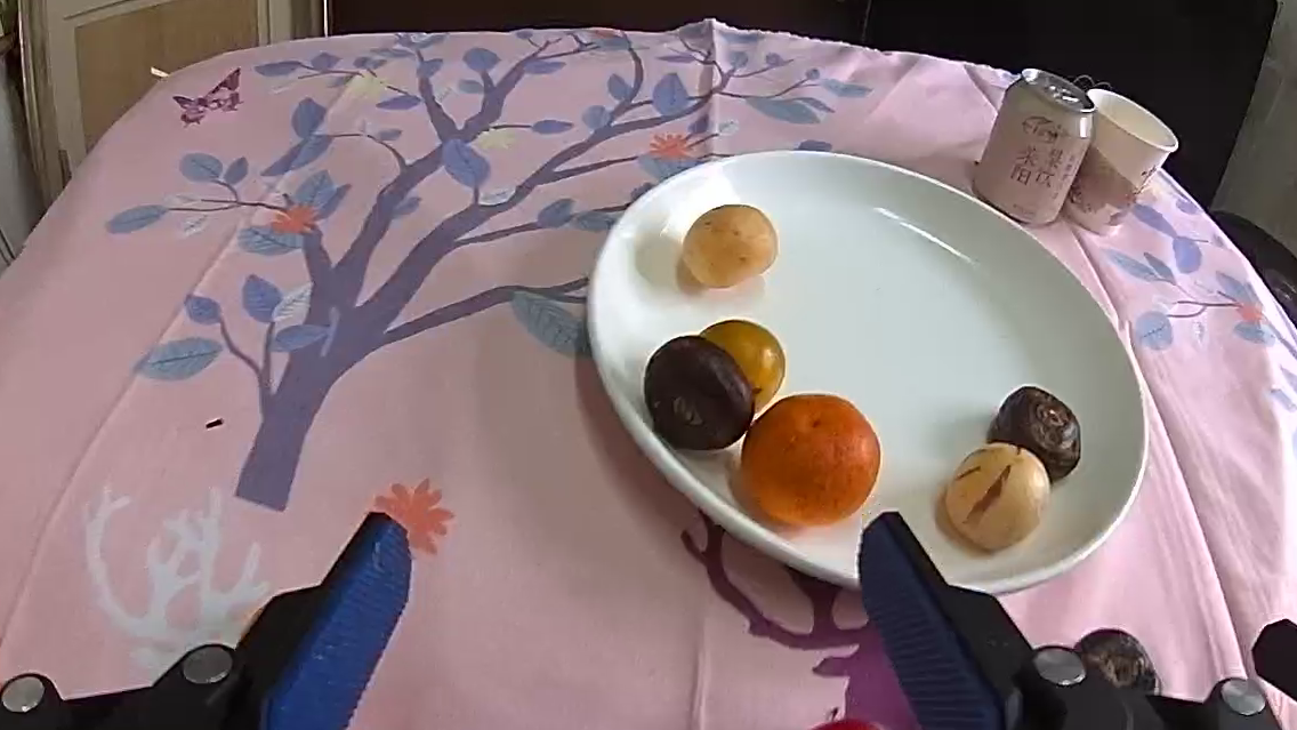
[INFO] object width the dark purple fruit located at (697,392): 4 centimeters
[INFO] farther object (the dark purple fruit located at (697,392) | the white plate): the white plate
